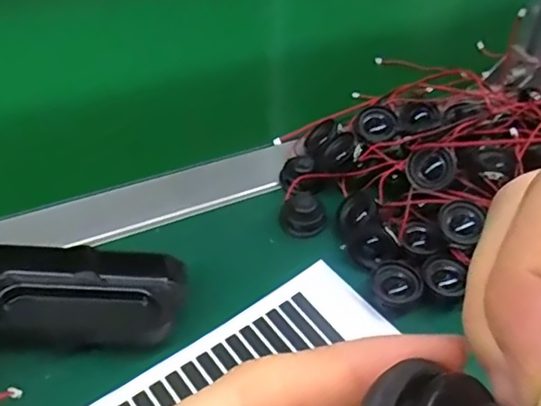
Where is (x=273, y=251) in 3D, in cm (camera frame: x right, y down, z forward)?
(0.2, 3.0, 36.2)

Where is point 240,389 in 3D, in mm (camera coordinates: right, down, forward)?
(-6, 35, 109)

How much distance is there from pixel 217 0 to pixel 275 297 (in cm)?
61.0

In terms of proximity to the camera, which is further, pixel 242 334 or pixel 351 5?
pixel 351 5

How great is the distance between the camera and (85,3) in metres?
0.81

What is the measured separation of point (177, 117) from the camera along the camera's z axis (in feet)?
3.04

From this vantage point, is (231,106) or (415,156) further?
(231,106)

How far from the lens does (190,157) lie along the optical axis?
95.8cm

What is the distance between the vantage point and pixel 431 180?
36.8 cm

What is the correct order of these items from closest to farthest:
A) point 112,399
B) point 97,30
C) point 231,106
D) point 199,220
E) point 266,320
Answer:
1. point 112,399
2. point 266,320
3. point 199,220
4. point 97,30
5. point 231,106

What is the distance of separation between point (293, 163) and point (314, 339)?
13.0 cm

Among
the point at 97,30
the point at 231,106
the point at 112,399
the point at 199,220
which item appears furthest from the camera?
the point at 231,106

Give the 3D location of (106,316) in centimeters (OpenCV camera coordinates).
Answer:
(-8.8, 6.1, 32.0)

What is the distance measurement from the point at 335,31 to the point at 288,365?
33.59 inches

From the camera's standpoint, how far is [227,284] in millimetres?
339

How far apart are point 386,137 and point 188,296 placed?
0.17 m

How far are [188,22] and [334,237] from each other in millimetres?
575

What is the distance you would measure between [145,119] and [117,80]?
2.79 inches

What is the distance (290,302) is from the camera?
1.072ft

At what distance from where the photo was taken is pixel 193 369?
11.66 inches

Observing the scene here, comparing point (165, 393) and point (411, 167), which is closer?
point (165, 393)

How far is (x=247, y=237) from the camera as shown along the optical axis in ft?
1.20

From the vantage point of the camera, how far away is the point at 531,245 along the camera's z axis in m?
0.09
